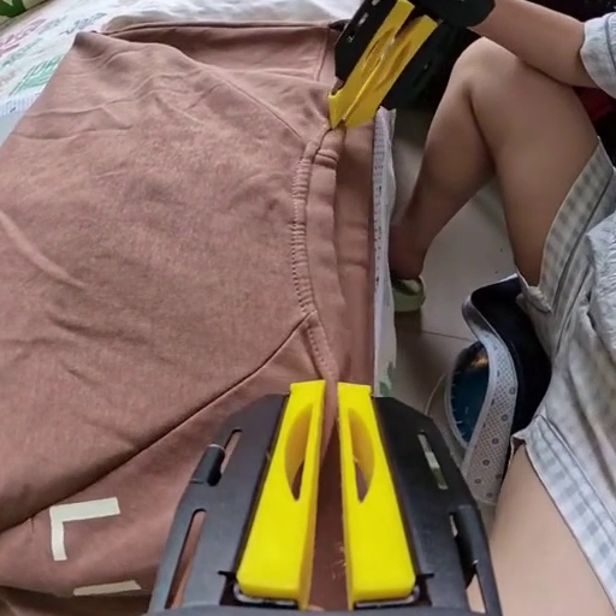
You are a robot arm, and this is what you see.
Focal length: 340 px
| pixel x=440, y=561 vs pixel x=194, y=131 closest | Pixel x=440, y=561. |
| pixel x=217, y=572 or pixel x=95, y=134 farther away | Pixel x=95, y=134. |
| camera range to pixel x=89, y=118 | 26.6 cm. |
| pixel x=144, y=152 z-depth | 25.1 cm. |
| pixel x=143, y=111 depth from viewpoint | 27.3 cm. |
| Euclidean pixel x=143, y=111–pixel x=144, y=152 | 6.3 cm. |
